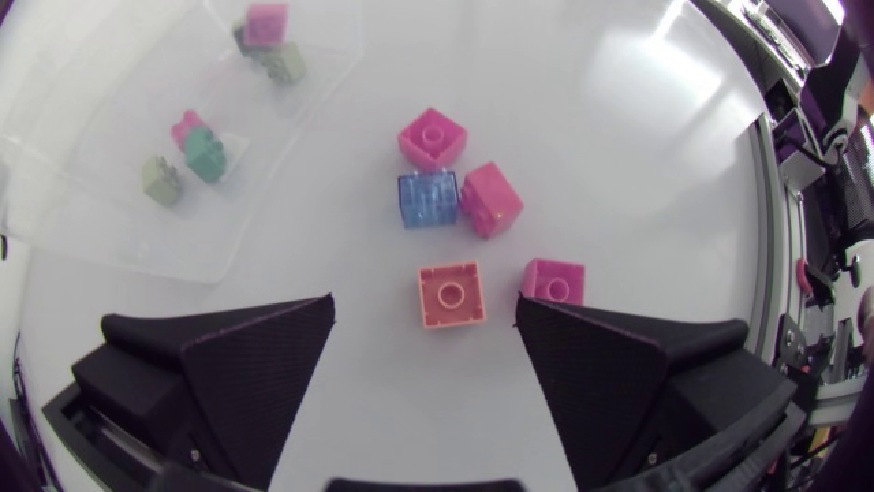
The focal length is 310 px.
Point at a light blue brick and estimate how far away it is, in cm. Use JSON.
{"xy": [426, 198], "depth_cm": 16.2}
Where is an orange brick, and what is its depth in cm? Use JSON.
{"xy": [449, 297], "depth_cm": 15.6}
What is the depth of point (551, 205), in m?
0.19
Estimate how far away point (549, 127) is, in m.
0.21
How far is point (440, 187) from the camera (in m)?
0.16
